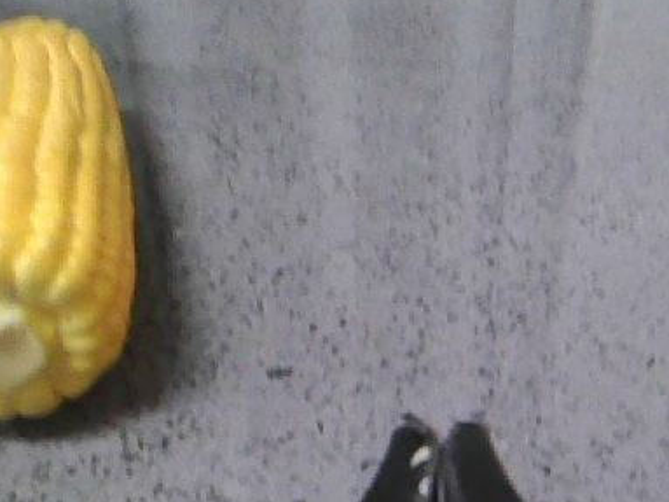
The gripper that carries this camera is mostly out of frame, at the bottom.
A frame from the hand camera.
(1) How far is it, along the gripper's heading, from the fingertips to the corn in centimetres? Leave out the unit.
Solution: 5.8
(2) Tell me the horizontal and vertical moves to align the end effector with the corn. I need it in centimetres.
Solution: left: 8.4 and up: 1.3
